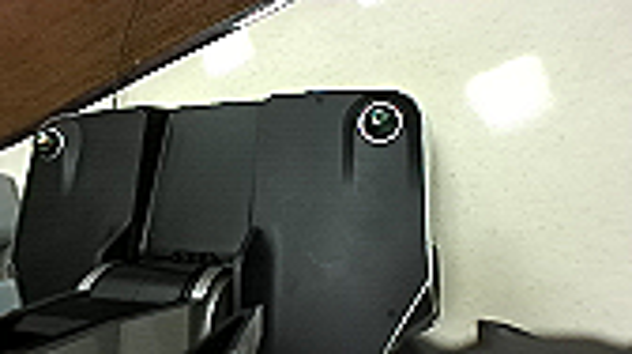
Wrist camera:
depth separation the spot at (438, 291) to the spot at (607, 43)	8.3 in
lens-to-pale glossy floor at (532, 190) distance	25.6 in
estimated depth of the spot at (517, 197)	25.8 in
